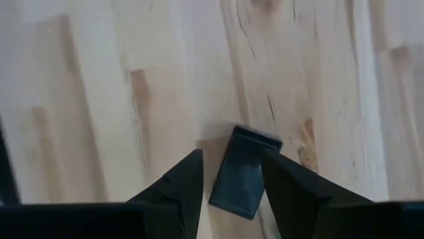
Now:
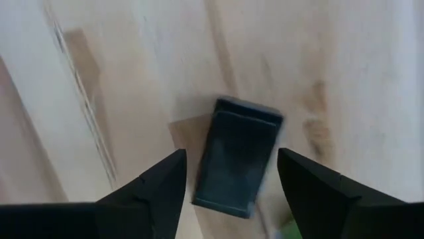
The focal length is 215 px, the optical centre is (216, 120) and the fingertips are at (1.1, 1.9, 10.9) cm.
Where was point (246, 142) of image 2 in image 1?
[253, 158]
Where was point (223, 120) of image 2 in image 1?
[238, 142]
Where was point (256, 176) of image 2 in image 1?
[259, 186]
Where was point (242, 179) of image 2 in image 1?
[248, 187]
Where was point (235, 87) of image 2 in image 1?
[248, 118]
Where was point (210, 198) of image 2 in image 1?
[222, 200]
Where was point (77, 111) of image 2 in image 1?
[129, 126]
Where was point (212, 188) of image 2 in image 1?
[225, 193]
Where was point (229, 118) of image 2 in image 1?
[242, 140]
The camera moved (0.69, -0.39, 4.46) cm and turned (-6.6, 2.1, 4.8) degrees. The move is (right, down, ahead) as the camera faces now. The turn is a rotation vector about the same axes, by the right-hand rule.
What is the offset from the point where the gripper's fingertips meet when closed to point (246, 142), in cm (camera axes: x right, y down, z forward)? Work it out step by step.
In image 1: (253, 158)
Lens distortion: small
With the camera's turn undone = (253, 158) rotated by (6.6, -2.1, -4.8) degrees = (246, 130)
Shift in y = 130 - 142 = -12 px
Pixels from centre = 130 - 120 = 10 px
Depth = (focal length * move down - pixels from centre * move ahead) / shift = (215 * (-0.39) - 10 * 4.46) / (-12) = (-83.85 - 44.6) / (-12) = -128.45 / (-12) = 10.7 cm
Right of the camera = (x - centre x) * depth / focal length = (246 - 216) * 10.7 / 215 = 1.5 cm
Down from the camera = (y - centre y) * depth / focal length = (142 - 120) * 10.7 / 215 = 1.1 cm
From the fingertips = (right, down, depth) - fingertips = (1.5, 1.1, 10.7) - (1.1, 1.9, 10.9) = (0.4, -0.8, -0.2) cm
Between the fingers? yes
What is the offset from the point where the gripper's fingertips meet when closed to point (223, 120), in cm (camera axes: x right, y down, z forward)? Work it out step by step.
In image 1: (238, 142)
Lens distortion: small
With the camera's turn undone = (238, 142) rotated by (6.6, -2.1, -4.8) degrees = (231, 116)
Shift in x = 231 - 223 = 8 px, too small to triangulate
Depth by eye ≈ 10.6 cm
Right of the camera = (x - centre x) * depth / focal length = (223 - 216) * 10.6 / 215 = 0.3 cm
Down from the camera = (y - centre y) * depth / focal length = (120 - 120) * 10.6 / 215 = 0.0 cm
From the fingertips = (right, down, depth) - fingertips = (0.3, 0.0, 10.6) - (1.1, 1.9, 10.9) = (-0.8, -1.9, -0.3) cm
Between the fingers? no
